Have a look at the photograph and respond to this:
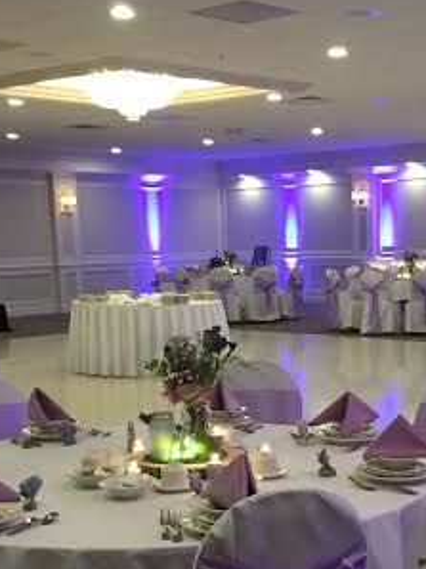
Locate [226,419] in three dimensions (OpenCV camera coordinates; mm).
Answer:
(50, 516, 4020)

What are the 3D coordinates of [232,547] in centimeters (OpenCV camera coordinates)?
(4, 58, 228)

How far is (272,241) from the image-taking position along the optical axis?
22.6m

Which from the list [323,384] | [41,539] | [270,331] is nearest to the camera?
[41,539]

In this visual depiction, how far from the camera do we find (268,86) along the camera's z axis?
1079 cm

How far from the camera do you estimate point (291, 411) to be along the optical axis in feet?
15.4

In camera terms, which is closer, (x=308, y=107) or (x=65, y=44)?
(x=65, y=44)

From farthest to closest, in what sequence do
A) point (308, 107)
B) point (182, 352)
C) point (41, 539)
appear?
1. point (308, 107)
2. point (182, 352)
3. point (41, 539)

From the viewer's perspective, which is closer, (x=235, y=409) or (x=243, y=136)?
(x=235, y=409)

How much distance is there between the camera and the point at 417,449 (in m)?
3.10

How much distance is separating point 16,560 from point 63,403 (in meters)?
6.83

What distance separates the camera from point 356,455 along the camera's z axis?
3454 mm

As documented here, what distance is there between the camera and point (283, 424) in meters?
4.29

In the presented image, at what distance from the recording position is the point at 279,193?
2246 centimetres

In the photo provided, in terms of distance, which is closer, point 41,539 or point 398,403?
point 41,539

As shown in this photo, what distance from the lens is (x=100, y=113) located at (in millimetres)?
13612

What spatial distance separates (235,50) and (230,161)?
1380 centimetres

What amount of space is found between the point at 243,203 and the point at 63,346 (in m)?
9.49

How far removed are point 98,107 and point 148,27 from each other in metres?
5.35

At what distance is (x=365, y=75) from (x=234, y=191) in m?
13.0

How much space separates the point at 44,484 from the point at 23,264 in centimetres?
1713

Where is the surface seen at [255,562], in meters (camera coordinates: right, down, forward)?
(0.09, 0.62, 2.30)

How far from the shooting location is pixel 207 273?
703 inches
